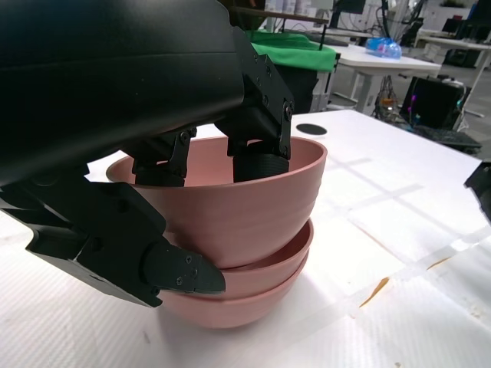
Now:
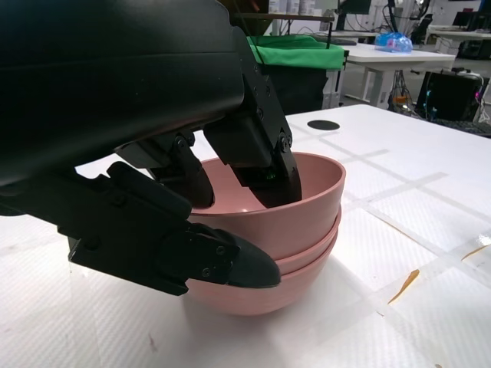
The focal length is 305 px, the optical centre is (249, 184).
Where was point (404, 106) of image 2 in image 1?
[390, 108]
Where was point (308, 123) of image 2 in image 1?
[297, 127]
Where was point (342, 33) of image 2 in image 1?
[335, 31]
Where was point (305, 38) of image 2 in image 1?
[299, 37]
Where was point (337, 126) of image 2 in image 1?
[325, 131]
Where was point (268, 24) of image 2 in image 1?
[263, 20]
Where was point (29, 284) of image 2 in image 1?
[26, 275]
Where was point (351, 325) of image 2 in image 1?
[326, 326]
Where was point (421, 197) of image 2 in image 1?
[397, 208]
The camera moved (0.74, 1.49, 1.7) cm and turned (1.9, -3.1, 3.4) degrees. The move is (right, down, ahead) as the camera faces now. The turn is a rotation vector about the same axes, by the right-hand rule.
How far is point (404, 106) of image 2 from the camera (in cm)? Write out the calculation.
Match in image 1: (390, 108)
Lens distortion: small
With the camera's turn undone = (390, 108) rotated by (-1.9, 3.1, -3.4) degrees = (405, 108)
Parallax in y = 108 − 106 = 2 px, too small to triangulate
Depth by eye ≈ 252.6 cm
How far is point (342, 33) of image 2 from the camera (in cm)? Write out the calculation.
Match in image 1: (335, 31)
Lens distortion: small
With the camera's turn undone = (335, 31) rotated by (-1.9, 3.1, -3.4) degrees = (343, 36)
Parallax in y = 36 − 33 = 3 px, too small to triangulate
Depth by eye ≈ 284.3 cm
